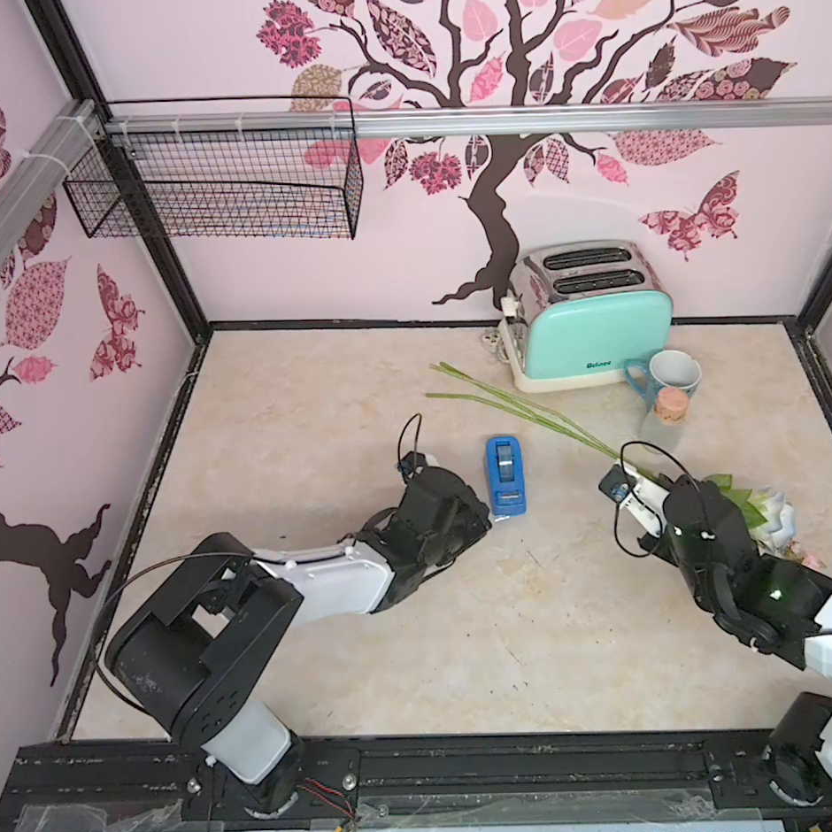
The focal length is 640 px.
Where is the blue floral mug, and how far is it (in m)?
(677, 368), 1.058 m
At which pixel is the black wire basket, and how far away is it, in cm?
(195, 172), 96.3 cm
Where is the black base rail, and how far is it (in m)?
(705, 778), 0.754 m
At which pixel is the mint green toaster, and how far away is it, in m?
(575, 312), 1.004 m
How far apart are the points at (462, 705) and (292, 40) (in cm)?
90.6
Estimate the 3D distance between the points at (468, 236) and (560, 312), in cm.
24.3
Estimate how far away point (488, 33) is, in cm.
87.2
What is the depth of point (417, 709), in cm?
81.0
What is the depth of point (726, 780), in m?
0.748
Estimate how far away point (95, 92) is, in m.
0.893
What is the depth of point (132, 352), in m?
1.049
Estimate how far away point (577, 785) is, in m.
0.761
